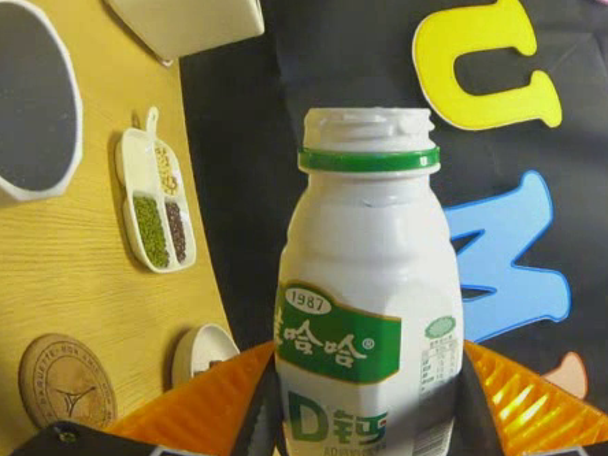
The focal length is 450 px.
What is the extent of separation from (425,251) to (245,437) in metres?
0.069

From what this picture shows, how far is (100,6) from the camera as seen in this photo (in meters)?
0.548

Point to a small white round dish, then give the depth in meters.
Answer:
[200,352], 0.525 meters

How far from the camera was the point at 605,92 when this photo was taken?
0.914 metres

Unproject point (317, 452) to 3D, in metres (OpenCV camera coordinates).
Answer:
(0.001, 0.081, 0.125)

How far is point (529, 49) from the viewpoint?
944mm

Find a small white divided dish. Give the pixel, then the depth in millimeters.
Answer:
(155, 200), 607 millimeters

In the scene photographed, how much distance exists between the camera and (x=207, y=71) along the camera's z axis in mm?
982

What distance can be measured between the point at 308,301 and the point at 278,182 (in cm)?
84.6

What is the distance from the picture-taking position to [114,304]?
0.426m

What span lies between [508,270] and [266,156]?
595 millimetres

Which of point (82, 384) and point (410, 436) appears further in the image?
point (82, 384)

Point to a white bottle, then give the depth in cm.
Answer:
(364, 318), 10.6 cm

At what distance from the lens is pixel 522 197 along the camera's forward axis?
89.9 centimetres

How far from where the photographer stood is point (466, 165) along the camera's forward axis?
913mm

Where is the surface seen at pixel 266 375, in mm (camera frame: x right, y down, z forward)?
(-13, 51, 129)

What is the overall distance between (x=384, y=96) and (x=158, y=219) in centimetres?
61.3

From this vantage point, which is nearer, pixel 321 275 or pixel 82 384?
pixel 321 275

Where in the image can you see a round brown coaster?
(67,381)

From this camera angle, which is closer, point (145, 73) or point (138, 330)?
point (138, 330)

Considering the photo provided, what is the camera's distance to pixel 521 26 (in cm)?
95.0
